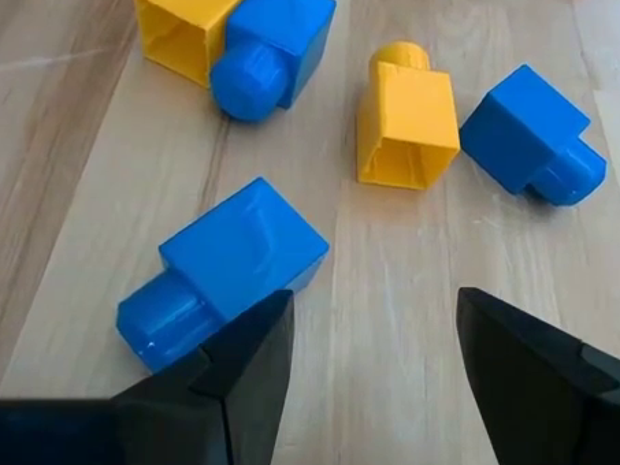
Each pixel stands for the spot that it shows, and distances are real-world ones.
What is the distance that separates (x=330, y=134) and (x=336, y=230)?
0.046 m

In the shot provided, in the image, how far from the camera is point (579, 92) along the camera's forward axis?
23.5cm

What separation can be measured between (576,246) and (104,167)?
194 mm

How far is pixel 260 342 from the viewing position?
7.8cm

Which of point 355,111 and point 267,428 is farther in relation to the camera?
point 355,111

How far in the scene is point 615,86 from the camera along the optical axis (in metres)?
0.244

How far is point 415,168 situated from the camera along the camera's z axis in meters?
0.182

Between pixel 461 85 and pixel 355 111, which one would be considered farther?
pixel 461 85

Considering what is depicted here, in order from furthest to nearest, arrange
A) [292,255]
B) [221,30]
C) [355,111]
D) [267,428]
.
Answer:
[355,111], [221,30], [292,255], [267,428]

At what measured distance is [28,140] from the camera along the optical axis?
0.163 meters

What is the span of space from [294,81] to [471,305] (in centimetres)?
11.8

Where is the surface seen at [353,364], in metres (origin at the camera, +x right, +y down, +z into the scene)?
(0.015, 0.044, 0.149)

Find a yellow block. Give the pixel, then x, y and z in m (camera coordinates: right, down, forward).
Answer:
[408, 112], at (0.036, -0.044, 0.161)

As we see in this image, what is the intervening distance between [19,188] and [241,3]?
0.339 feet

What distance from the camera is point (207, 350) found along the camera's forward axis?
0.075 metres

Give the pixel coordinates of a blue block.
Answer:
(226,278)

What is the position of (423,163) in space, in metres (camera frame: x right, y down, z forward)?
(0.046, -0.028, 0.180)

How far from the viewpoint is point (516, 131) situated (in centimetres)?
17.5

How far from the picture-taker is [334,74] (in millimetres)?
206
